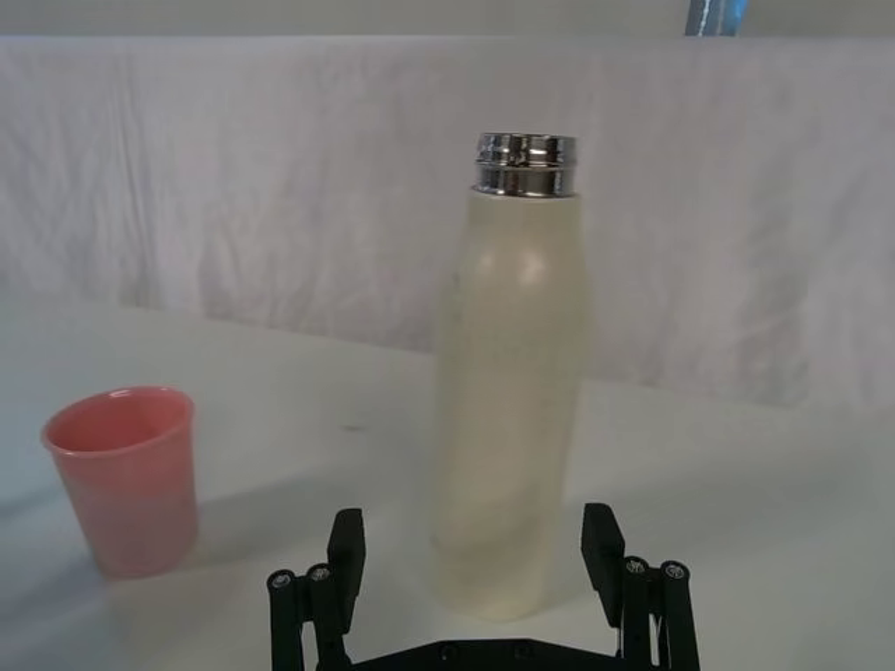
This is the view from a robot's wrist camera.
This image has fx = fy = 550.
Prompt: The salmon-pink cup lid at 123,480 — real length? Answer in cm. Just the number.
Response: 10.0

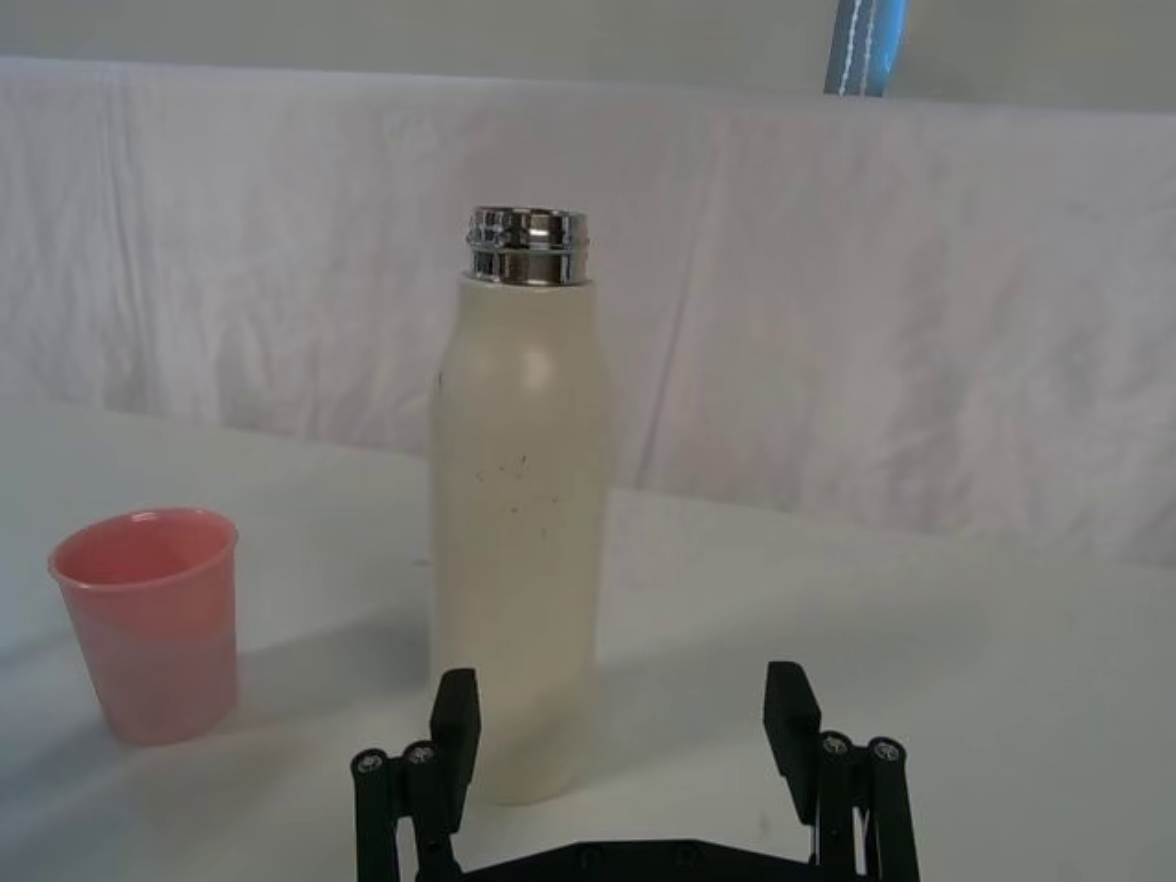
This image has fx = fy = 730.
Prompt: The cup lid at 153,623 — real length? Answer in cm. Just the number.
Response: 10.0

